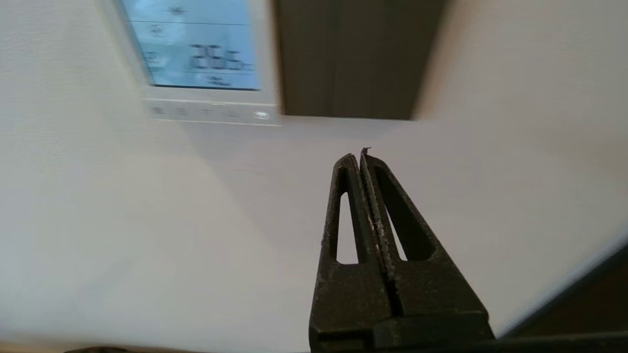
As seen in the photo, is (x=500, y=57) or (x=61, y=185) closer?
(x=500, y=57)

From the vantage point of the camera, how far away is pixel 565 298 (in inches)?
13.70

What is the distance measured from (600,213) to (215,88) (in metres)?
0.314

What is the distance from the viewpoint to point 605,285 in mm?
309

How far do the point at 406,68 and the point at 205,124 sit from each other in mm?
139

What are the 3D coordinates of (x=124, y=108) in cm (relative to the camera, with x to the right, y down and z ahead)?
(-13.1, -4.7, 22.0)

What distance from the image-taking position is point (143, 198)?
11.23 inches

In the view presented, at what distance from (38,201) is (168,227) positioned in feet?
0.374

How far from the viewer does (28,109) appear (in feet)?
0.734

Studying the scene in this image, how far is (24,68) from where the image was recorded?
0.202 meters

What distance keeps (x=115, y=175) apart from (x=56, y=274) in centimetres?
19.7

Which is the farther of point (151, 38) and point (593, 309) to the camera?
point (593, 309)

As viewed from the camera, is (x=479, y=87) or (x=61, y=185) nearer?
(x=479, y=87)

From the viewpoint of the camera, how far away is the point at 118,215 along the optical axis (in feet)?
0.988

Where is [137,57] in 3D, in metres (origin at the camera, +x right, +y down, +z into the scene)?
(-0.097, -0.065, 0.174)

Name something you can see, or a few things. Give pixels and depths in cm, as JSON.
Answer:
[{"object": "panel", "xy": [196, 48], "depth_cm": 16.9}, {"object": "buttons", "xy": [210, 112], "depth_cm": 19.6}]

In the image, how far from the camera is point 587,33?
0.165m

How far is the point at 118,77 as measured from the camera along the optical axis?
7.95 inches
